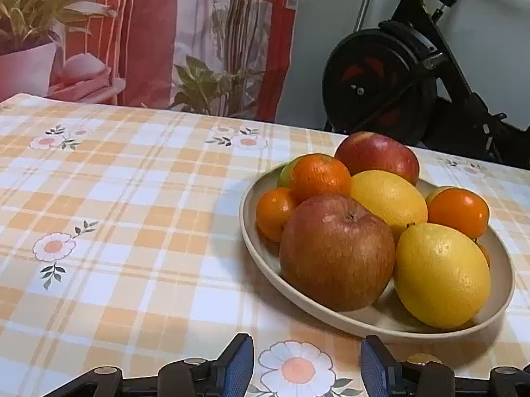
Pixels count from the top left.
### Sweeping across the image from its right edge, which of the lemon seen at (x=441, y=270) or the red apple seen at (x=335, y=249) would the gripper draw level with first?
The lemon

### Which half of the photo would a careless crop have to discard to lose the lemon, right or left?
Right

